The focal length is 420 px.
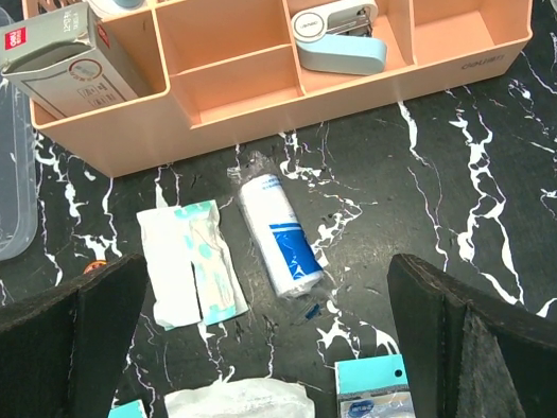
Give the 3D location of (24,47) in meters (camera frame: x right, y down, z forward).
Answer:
(-0.134, -0.085, 0.223)

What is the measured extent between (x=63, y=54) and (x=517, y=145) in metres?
0.31

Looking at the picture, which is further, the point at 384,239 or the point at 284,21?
the point at 384,239

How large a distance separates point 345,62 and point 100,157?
0.599 feet

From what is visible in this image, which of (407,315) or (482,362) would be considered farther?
(407,315)

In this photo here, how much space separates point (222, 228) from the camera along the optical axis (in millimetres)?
310

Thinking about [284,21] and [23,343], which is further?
[284,21]

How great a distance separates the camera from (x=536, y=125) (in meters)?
0.31

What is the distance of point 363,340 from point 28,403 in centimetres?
23.2

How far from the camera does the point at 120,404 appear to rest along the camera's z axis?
284 mm

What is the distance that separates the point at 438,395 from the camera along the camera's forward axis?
0.333ft

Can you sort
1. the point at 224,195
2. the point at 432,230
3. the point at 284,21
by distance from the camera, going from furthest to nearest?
1. the point at 224,195
2. the point at 432,230
3. the point at 284,21

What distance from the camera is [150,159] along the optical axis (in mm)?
315

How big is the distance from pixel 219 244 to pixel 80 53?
0.15 metres

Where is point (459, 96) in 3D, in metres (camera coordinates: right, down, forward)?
(0.141, -0.088, 0.320)

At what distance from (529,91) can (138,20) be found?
0.29m

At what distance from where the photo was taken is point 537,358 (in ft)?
0.21

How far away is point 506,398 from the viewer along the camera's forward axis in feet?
0.23

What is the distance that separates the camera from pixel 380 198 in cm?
30.4

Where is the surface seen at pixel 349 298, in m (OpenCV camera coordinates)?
(0.049, 0.062, 0.288)

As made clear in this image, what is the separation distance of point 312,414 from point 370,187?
0.16m

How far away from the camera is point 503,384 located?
7.2 centimetres

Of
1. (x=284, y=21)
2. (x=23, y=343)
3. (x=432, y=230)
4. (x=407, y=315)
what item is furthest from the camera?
(x=432, y=230)
